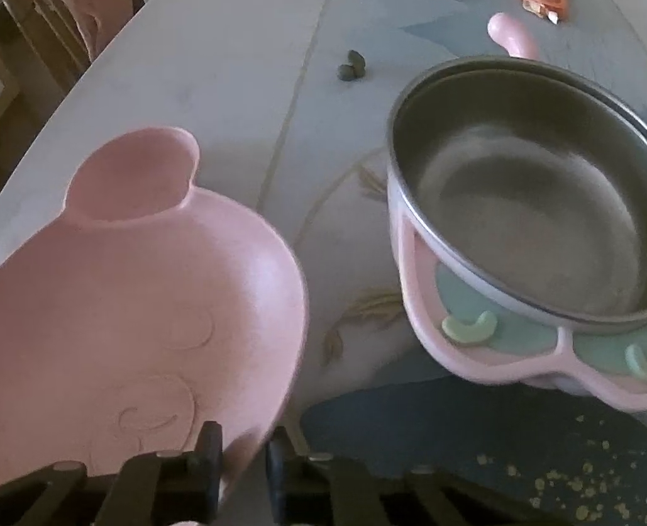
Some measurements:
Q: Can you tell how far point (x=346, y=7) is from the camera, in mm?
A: I'd say 355 mm.
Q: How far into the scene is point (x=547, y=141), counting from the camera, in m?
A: Depth: 0.185 m.
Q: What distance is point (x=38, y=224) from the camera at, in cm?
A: That's 25.1 cm.
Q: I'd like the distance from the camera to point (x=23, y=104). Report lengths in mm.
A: The camera is 1696 mm from point (x=23, y=104).
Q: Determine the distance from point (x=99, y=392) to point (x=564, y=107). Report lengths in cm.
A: Somewhere around 23.4 cm.
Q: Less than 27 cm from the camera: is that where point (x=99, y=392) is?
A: Yes.
